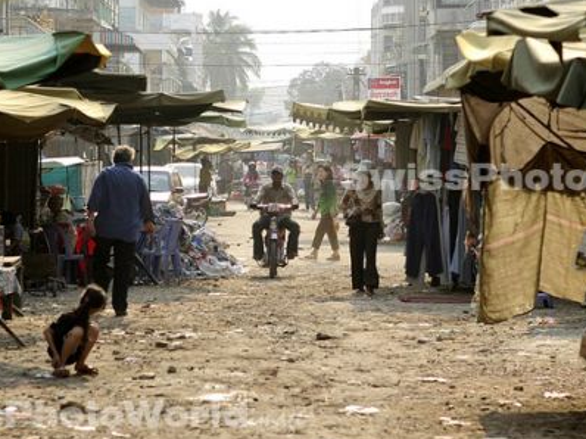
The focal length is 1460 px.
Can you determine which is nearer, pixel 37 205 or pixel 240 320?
pixel 240 320

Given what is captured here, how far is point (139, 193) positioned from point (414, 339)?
3.29 metres

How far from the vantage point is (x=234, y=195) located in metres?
59.5

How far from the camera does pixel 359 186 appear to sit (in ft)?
61.3

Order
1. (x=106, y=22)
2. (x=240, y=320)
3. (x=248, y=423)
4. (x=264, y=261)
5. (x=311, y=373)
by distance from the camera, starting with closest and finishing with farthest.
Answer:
(x=248, y=423) < (x=311, y=373) < (x=240, y=320) < (x=264, y=261) < (x=106, y=22)

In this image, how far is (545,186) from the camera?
401 inches

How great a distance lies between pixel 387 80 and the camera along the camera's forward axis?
204ft

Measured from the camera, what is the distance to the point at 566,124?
35.2ft

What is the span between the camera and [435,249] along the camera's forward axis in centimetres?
1869

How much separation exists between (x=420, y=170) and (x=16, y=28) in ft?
93.5

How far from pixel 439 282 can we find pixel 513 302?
9117 millimetres

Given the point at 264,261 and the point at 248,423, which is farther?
the point at 264,261

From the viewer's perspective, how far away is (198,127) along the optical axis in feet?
217

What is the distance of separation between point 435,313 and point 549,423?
721cm

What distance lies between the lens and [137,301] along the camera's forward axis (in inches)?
684

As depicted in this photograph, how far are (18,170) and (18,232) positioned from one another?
2193 millimetres

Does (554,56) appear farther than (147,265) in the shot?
No

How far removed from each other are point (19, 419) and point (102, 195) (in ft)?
19.2

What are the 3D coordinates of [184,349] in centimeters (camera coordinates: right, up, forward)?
(-94, -114, 1273)

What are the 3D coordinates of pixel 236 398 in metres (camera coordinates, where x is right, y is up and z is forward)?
(-0.39, -1.22, 9.97)

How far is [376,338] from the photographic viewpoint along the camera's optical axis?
13843 mm

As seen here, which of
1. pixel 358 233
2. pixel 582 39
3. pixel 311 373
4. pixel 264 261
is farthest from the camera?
pixel 264 261

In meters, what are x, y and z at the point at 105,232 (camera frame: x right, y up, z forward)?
(-1.90, -0.13, 14.76)
